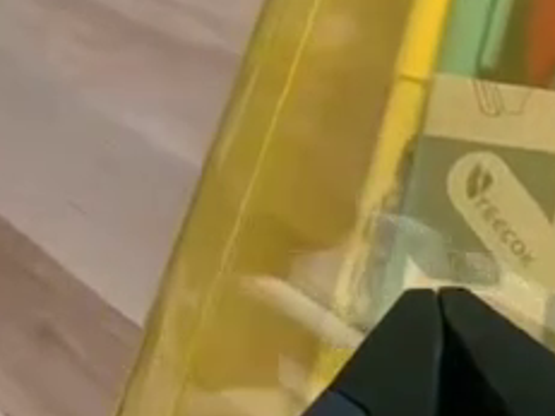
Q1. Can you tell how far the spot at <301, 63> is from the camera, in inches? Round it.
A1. Roughly 8 inches from the viewpoint.

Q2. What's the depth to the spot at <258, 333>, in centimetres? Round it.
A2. 20 centimetres, roughly.

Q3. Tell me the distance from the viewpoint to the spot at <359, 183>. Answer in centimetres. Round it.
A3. The camera is 19 centimetres from the spot at <359, 183>.

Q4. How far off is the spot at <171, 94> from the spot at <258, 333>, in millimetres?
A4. About 75 millimetres, straight-line.

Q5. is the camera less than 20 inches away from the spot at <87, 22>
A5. yes

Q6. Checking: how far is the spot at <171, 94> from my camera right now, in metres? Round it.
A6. Roughly 0.23 metres.

